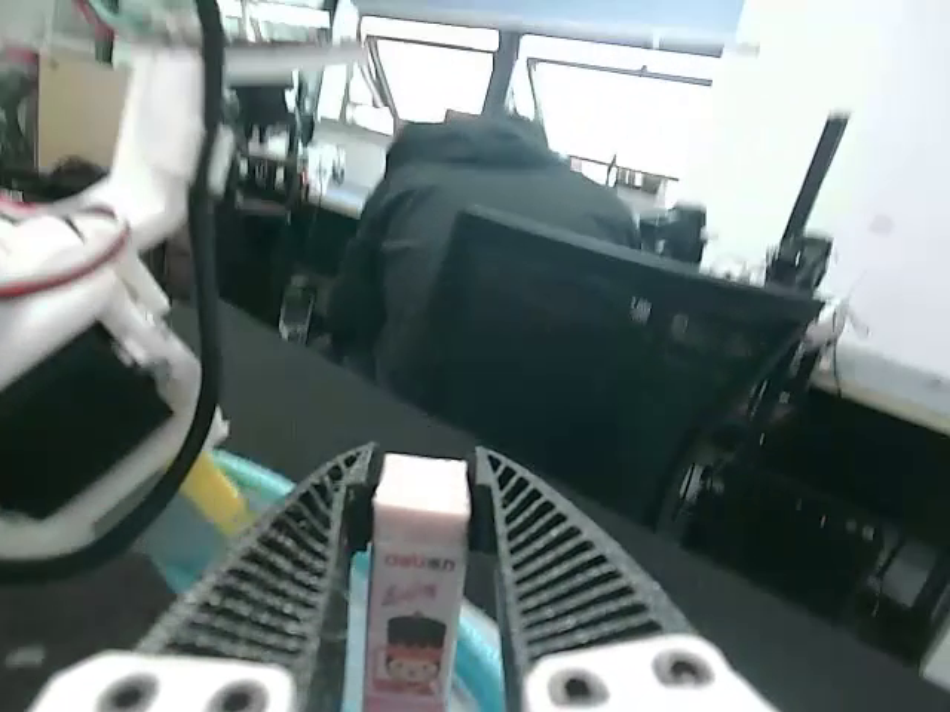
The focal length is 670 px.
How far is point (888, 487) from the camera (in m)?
1.439
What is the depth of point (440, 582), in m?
0.124
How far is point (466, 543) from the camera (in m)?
0.122
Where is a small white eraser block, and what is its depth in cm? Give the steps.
Location: (417, 570)
Endpoints: (367, 581), (463, 587)
Apparent span = sqrt((463 - 367)^2 + (587 - 581)^2) = 96 px
Actual span ≈ 1.8 cm
Distance = focal length * actual span / apparent span = 670 * 1.8 / 96 = 12.6 cm
